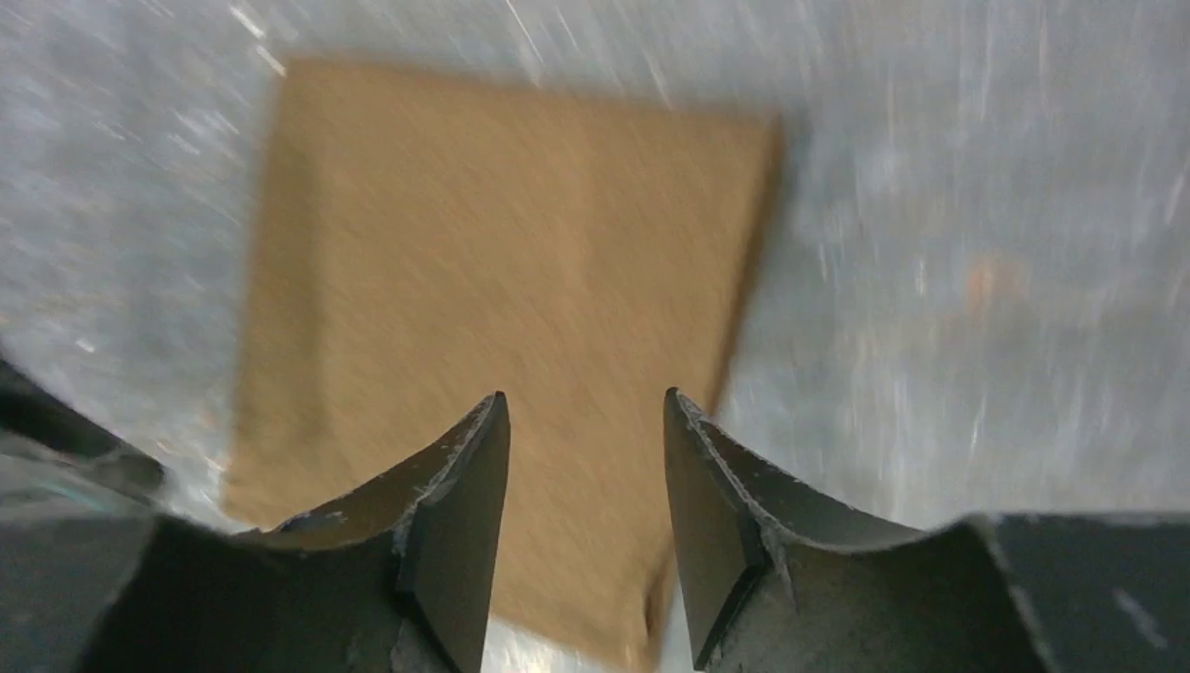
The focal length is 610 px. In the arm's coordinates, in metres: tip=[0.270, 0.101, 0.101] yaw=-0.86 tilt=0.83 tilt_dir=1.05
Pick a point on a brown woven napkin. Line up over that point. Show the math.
Brown woven napkin: at (505, 227)
Going straight down, the gripper lands at: (674, 352)
Error right in the image ≈ -0.075 m
Error up in the image ≈ 0.051 m
Image right, in the arm's axes = (cos(yaw), sin(yaw)) = (cos(-0.86), sin(-0.86)) = (0.652, -0.758)
Image up, in the arm's axes = (-sin(yaw), cos(yaw)) = (0.758, 0.652)
Move = error right × image right + error up × image up = -0.075 × (0.652, -0.758) + 0.051 × (0.758, 0.652) = (-0.010, 0.090) m
Target = tip + move = (0.270, 0.101) + (-0.010, 0.090) = (0.260, 0.191) m
Distance to move = √((-0.010)² + 0.090²) = 0.091 m
Lined up already (within 0.02 m)? 0.091 ≥ 0.02, so no
